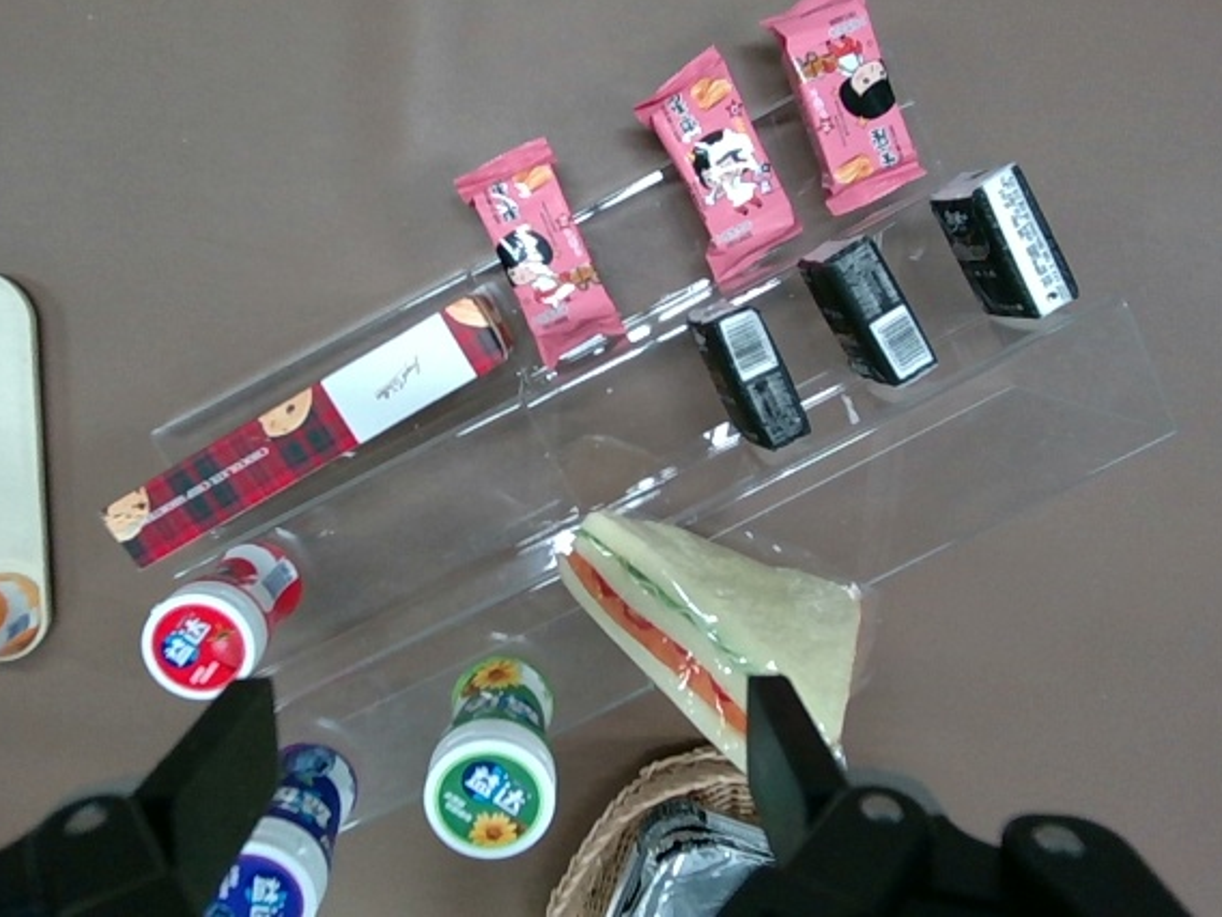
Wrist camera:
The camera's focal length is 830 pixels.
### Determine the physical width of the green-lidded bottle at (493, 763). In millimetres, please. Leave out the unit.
51

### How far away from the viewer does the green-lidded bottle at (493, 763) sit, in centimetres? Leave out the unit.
33.9

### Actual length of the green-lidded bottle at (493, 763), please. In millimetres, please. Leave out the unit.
93

